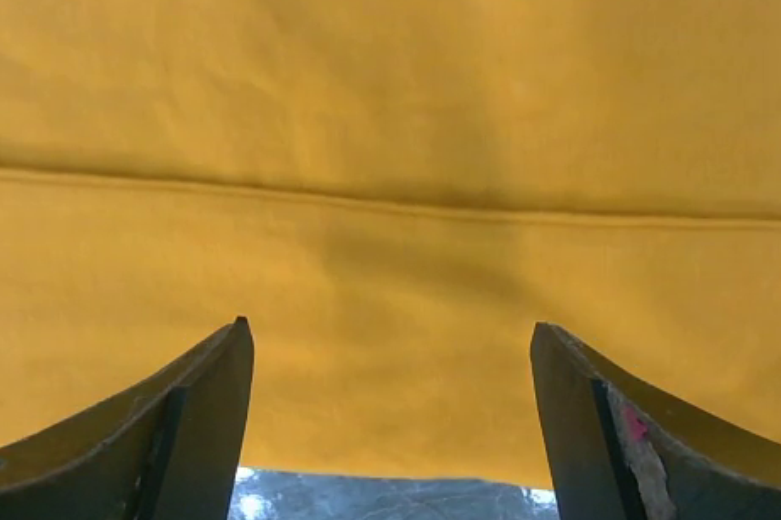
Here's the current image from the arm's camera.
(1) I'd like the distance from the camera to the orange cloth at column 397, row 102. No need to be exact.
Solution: 20 cm.
